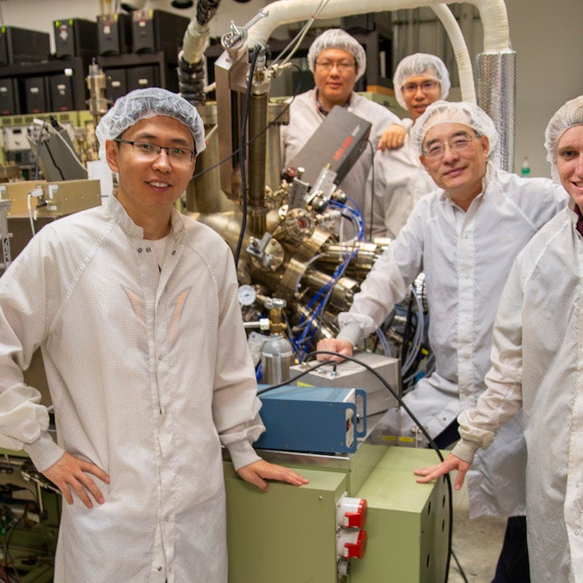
In this image, the depth of the silver cylinder at 499,100 is roughly 8.3 feet.
In this image, the depth of the eyeglasses at 158,150 is roughly 5.3 feet.
In this image, the depth of the point at 567,422 is roughly 5.5 feet.
In this image, the depth of the point at 227,358 is roughly 5.8 feet.
